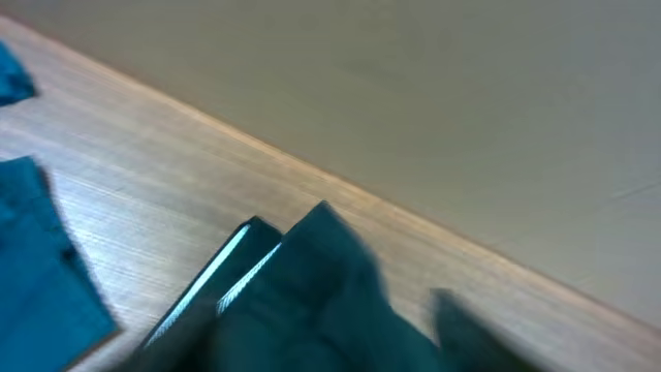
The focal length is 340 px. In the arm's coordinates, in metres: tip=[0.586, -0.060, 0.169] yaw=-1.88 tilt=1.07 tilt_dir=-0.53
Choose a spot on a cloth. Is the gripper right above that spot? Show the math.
Cloth: pixel (56, 320)
Going straight down, the gripper lands at: (231, 361)
Gap right in the picture ≈ -0.109 m
Gap up in the picture ≈ 0.016 m
Picture right, in the arm's axes = (cos(yaw), sin(yaw)) = (cos(-1.88), sin(-1.88)) = (-0.304, -0.953)
Picture up, in the arm's axes = (-sin(yaw), cos(yaw)) = (0.953, -0.304)
Move = gap right × picture right + gap up × picture up = -0.109 × (-0.304, -0.953) + 0.016 × (0.953, -0.304) = (0.048, 0.099) m
New position = tip + move = (0.586, -0.060) + (0.048, 0.099) = (0.634, 0.039) m
Length of the move = √(0.048² + 0.099²) = 0.110 m
Lined up (within 0.02 m)? 0.110 ≥ 0.02, so no
